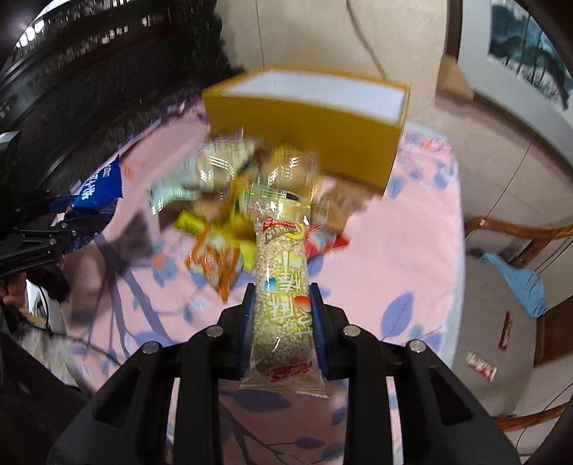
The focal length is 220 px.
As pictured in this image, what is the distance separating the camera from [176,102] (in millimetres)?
476

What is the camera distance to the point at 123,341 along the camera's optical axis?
19.3 cm

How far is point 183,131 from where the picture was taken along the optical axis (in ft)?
1.559

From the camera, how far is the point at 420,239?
24.8cm

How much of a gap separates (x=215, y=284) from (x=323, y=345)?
0.170 meters

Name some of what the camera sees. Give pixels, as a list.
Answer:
- floor (482, 365)
- wooden chair (519, 229)

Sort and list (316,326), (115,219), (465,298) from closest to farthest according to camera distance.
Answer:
(316,326)
(115,219)
(465,298)

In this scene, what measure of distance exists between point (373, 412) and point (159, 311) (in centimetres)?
25.0

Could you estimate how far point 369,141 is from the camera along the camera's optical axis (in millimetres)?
233

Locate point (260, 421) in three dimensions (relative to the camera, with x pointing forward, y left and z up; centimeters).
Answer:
(14.8, 2.2, -17.3)

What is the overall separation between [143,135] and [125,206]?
249 millimetres

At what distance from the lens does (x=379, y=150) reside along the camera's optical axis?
0.234m

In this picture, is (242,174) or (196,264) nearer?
(196,264)

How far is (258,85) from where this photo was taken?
41.3 cm

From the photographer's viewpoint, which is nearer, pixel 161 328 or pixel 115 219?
pixel 161 328

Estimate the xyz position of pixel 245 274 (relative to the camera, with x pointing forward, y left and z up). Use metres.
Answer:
(0.239, 0.043, -0.045)

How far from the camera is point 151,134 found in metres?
0.471

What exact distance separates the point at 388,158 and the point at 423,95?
35.3 centimetres
